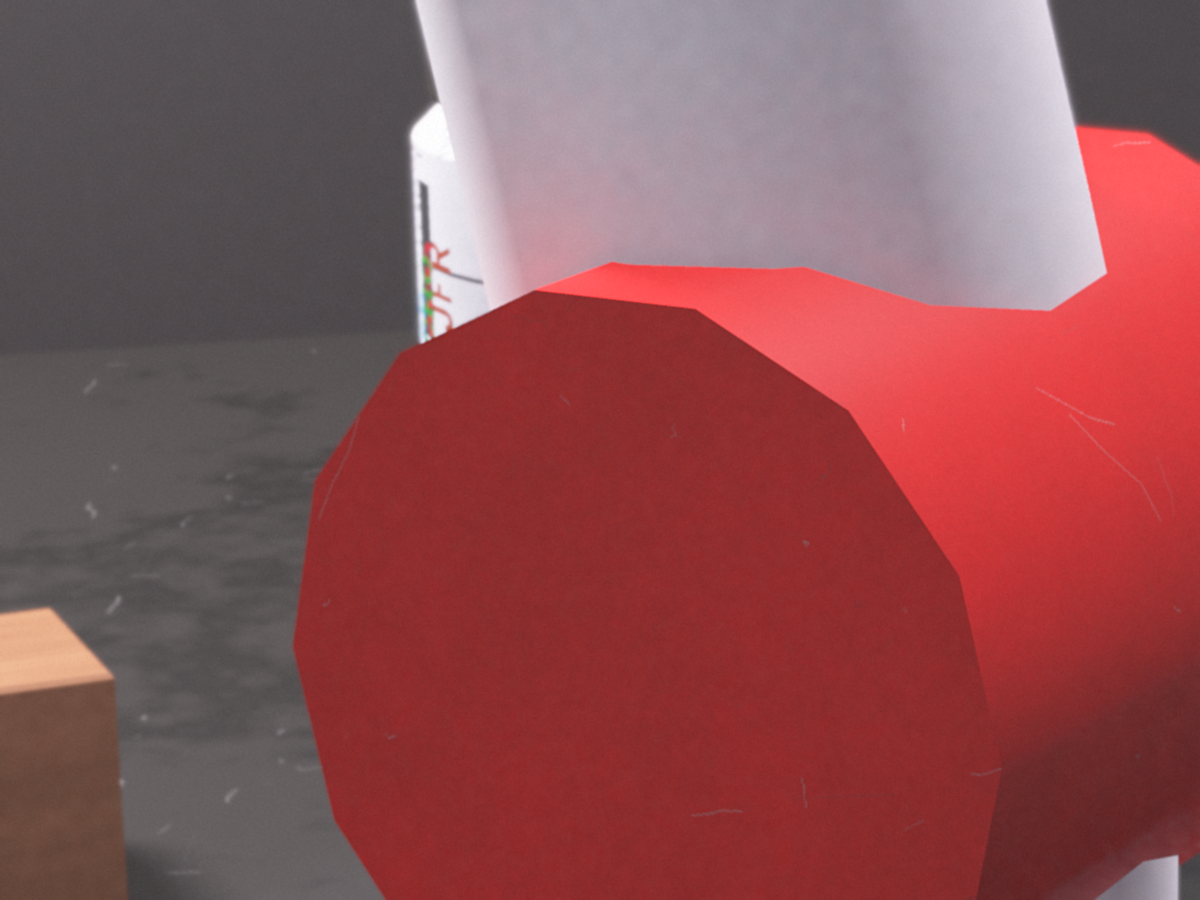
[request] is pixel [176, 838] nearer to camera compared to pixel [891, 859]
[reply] nope
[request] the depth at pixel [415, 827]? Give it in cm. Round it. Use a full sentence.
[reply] In camera coordinates, pixel [415, 827] has a depth of 52 cm.
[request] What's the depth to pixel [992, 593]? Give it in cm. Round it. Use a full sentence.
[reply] The distance from the camera to pixel [992, 593] is 47 cm.
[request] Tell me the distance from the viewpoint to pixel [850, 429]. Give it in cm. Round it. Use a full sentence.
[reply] Judging by eye, pixel [850, 429] is 47 cm from the camera.
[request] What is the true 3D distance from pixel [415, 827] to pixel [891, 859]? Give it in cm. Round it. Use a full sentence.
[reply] In the real scene, pixel [415, 827] and pixel [891, 859] are separated by 6 cm, point to point.
